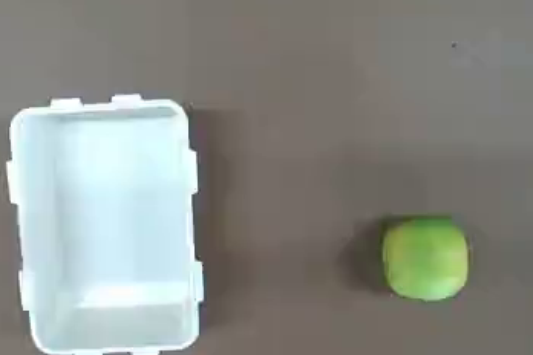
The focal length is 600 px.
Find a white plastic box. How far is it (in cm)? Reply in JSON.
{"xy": [103, 227], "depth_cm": 61.6}
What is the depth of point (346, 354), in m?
0.638
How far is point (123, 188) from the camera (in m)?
0.608
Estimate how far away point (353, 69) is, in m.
0.586
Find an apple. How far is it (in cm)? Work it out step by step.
Location: (426, 260)
Endpoints: (382, 258), (469, 258)
Span in pixels = 469 - 382 = 87 px
True span ~ 7.8 cm
Distance from the camera = focal length * true span / span in pixels = 600 * 7.8 / 87 = 53.8 cm
